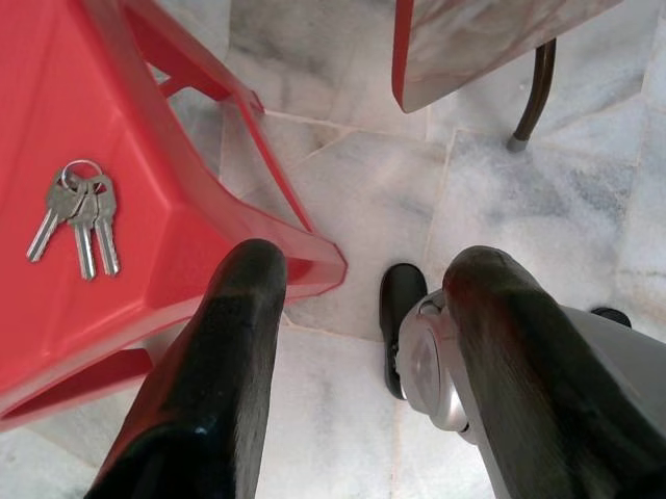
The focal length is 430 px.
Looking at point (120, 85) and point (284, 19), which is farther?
point (284, 19)

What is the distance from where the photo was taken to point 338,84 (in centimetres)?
64.1

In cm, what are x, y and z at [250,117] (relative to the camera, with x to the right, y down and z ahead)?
(-10.9, -16.8, 52.8)

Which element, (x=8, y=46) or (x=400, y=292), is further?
(x=400, y=292)

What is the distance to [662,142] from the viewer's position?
0.609 meters

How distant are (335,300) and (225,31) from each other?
1.502ft

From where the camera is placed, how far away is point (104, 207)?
196 mm

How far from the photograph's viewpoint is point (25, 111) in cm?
20.6

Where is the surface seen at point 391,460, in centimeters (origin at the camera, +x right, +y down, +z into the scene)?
(8.3, 31.4, 62.4)

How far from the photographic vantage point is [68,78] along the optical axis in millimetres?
206

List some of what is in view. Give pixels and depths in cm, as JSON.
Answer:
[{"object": "red stool", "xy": [156, 198], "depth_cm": 20.0}]

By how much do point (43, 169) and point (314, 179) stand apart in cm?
45.8

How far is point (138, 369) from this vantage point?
505 millimetres

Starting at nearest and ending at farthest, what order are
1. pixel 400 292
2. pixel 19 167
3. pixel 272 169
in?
pixel 19 167, pixel 272 169, pixel 400 292

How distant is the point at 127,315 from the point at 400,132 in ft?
1.716

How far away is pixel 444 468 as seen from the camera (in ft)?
2.028

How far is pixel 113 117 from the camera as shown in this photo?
204mm

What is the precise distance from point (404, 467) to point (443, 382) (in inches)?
16.68
